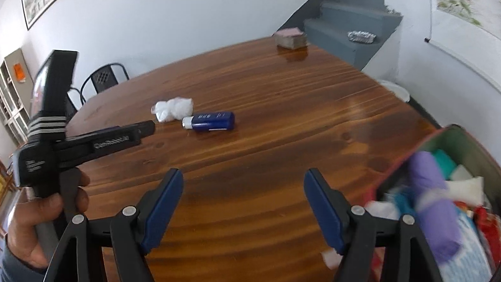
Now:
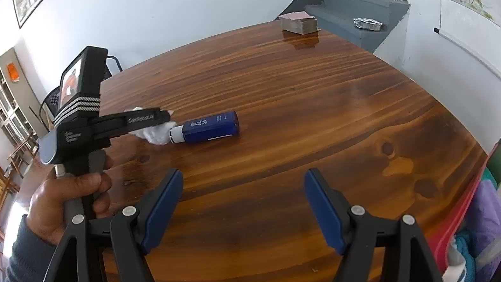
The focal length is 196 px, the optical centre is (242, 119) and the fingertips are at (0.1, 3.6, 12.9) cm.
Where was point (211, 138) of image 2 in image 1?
[211, 129]
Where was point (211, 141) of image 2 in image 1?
[212, 131]
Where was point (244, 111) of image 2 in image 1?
[238, 110]
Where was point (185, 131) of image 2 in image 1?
[193, 122]
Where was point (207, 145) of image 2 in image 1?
[209, 134]
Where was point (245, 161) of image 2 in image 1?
[237, 144]
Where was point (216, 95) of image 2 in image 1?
[216, 99]
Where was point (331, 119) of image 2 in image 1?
[305, 115]
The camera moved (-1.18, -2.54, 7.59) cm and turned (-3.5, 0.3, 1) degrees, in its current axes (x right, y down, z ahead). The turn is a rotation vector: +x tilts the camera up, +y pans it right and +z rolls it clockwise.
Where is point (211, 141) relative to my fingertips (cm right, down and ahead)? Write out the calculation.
Same point in image 1: (212, 131)
Lens distortion: small
Without the rotation = (212, 131) rotated by (3.5, -0.3, -1) degrees = (211, 120)
Disparity in y = 120 - 141 = -21 px
Pixels from centre = 120 - 119 = 1 px
Depth = (focal length * move down - pixels from centre * move ahead) / disparity = (196 * (-2.54) - 1 * 7.59) / (-21) = (-497.84 - 7.59) / (-21) = -505.43 / (-21) = 24.1 cm
Right of the camera = (x - centre x) * depth / focal length = (211 - 242) * 24.1 / 196 = -3.8 cm
Down from the camera = (y - centre y) * depth / focal length = (141 - 119) * 24.1 / 196 = 2.7 cm
Offset = (right, down, depth) - fingertips = (-3.8, 2.7, 24.1) - (0.1, 3.6, 12.9) = (-3.9, -0.9, 11.2) cm
Between the fingers? no
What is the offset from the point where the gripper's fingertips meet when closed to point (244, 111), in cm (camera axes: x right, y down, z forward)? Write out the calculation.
Same point in image 1: (238, 110)
Lens distortion: small
Without the rotation = (238, 110) rotated by (3.5, -0.3, -1) degrees = (237, 98)
Disparity in y = 98 - 111 = -13 px
Pixels from centre = 98 - 119 = -21 px
Depth = (focal length * move down - pixels from centre * move ahead) / disparity = (196 * (-2.54) - (-21) * 7.59) / (-13) = (-497.84 - (-159.39)) / (-13) = -338.45 / (-13) = 26.0 cm
Right of the camera = (x - centre x) * depth / focal length = (244 - 242) * 26.0 / 196 = 0.3 cm
Down from the camera = (y - centre y) * depth / focal length = (111 - 119) * 26.0 / 196 = -1.1 cm
Offset = (right, down, depth) - fingertips = (0.3, -1.1, 26.0) - (0.1, 3.6, 12.9) = (0.2, -4.7, 13.1) cm
Between the fingers? no
